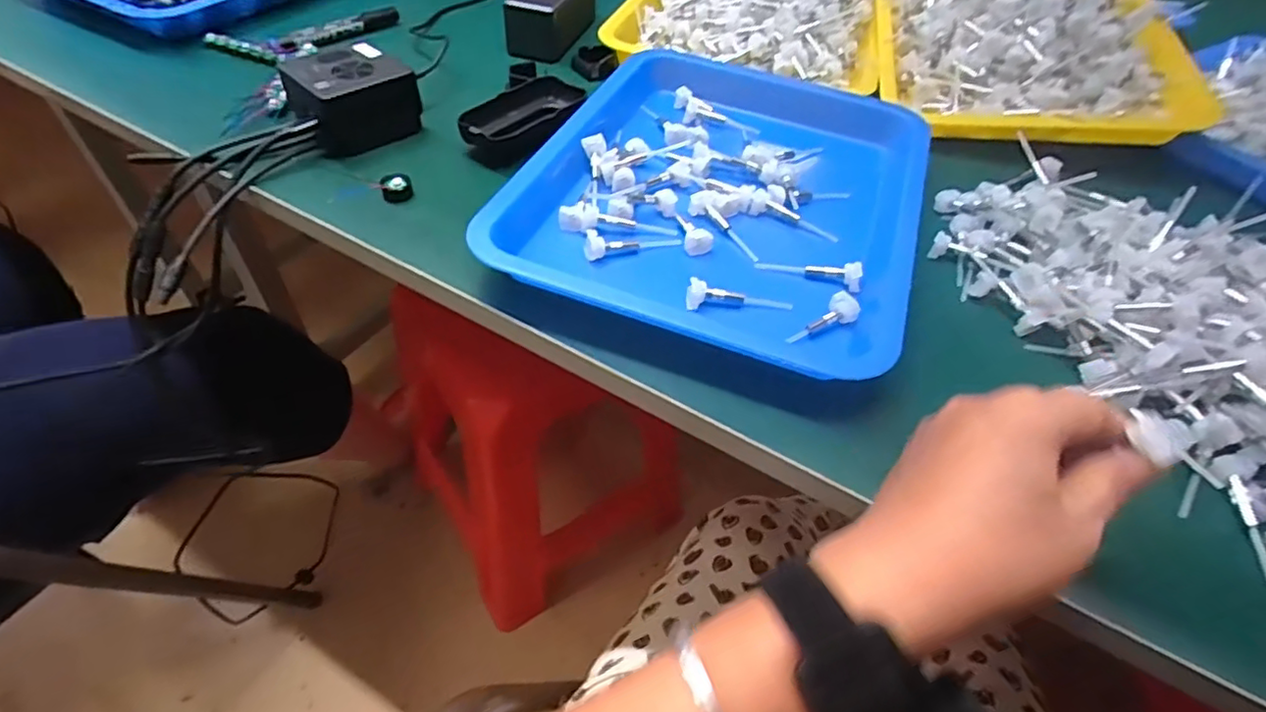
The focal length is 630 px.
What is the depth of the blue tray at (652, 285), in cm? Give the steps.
Endpoints: (474, 215), (901, 355)
Real size ≈ 33.2 cm
Size in pixels = √((901 − 474)² + (355 − 215)²) = 449 px
Distance from the camera = focal length × real size / size in pixels = 630 × 33.2 / 449 = 46.6 cm
